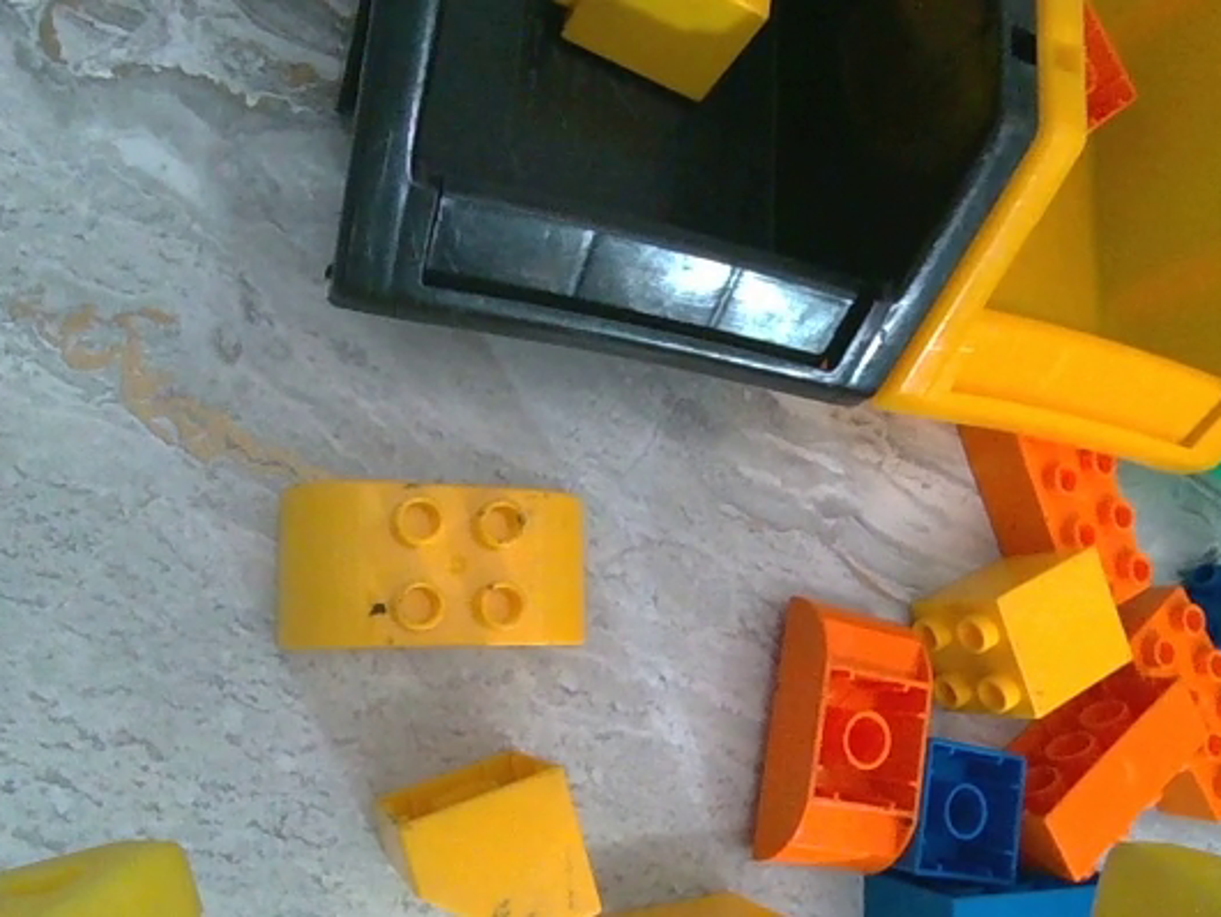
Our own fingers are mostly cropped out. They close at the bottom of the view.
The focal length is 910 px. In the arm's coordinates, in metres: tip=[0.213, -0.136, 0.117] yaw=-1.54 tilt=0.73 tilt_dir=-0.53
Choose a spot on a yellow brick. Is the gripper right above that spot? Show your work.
Yellow brick: at (385, 563)
Spot straight below the gripper: (464, 812)
Error right in the picture: about -0.014 m
Error up in the picture: about 0.045 m
Picture right, in the arm's axes = (cos(yaw), sin(yaw)) = (cos(-1.54), sin(-1.54)) = (0.031, -1.000)
Picture up, in the arm's axes = (-sin(yaw), cos(yaw)) = (1.000, 0.031)
Move = error right * picture right + error up * picture up = -0.014 * (0.031, -1.000) + 0.045 * (1.000, 0.031) = (0.045, 0.015) m
Target = tip + move = (0.213, -0.136) + (0.045, 0.015) = (0.258, -0.121) m
Length of the move = sqrt(0.045^2 + 0.015^2) = 0.047 m
Lined up (within 0.02 m)? 0.047 >= 0.02, so no
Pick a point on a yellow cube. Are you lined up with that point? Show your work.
Yellow cube: at (484, 839)
Spot straight below the gripper: (464, 812)
Error right in the picture: about 0.004 m
Error up in the picture: about -0.005 m
Picture right, in the arm's axes = (cos(yaw), sin(yaw)) = (cos(-1.54), sin(-1.54)) = (0.031, -1.000)
Picture up, in the arm's axes = (-sin(yaw), cos(yaw)) = (1.000, 0.031)
Move = error right * picture right + error up * picture up = 0.004 * (0.031, -1.000) + (-0.005) * (1.000, 0.031) = (-0.005, -0.004) m
Target = tip + move = (0.213, -0.136) + (-0.005, -0.004) = (0.208, -0.140) m
Length of the move = sqrt((-0.005)^2 + (-0.004)^2) = 0.006 m
Lined up (within 0.02 m)? 0.006 < 0.02, so yes
